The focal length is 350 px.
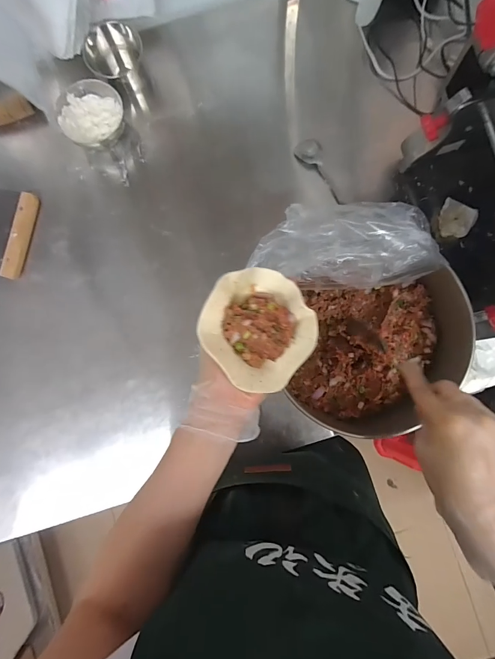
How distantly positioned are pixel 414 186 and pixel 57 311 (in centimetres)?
66.4

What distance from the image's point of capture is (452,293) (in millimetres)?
430

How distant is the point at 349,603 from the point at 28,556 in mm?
1366

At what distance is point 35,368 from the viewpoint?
1.985 feet

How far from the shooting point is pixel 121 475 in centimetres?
57.4

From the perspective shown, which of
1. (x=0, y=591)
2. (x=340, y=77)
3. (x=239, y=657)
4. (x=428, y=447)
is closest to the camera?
(x=239, y=657)

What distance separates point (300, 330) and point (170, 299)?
1.035 feet

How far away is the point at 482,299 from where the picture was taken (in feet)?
2.03

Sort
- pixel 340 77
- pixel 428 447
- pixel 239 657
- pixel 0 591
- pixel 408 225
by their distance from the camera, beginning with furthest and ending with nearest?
1. pixel 0 591
2. pixel 340 77
3. pixel 408 225
4. pixel 428 447
5. pixel 239 657

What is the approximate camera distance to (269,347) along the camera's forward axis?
0.34m

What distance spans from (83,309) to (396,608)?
0.57 m

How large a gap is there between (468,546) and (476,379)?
0.37 meters

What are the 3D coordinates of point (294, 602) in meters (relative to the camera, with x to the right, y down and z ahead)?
(0.033, 0.193, 0.245)

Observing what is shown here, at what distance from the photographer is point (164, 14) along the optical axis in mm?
619

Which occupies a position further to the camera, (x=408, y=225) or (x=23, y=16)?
(x=23, y=16)

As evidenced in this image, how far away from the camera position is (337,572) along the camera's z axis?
28.0 centimetres

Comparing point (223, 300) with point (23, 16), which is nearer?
point (223, 300)

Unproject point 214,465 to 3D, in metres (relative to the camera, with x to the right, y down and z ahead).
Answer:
(-0.032, 0.131, 0.337)

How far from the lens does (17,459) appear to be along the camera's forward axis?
1.985 ft

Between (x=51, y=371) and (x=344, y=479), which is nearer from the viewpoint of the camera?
(x=344, y=479)

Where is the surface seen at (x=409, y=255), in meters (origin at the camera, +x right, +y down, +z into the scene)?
(0.167, -0.076, 0.360)

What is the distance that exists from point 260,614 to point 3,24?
2.513ft

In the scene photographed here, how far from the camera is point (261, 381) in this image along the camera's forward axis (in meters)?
0.34
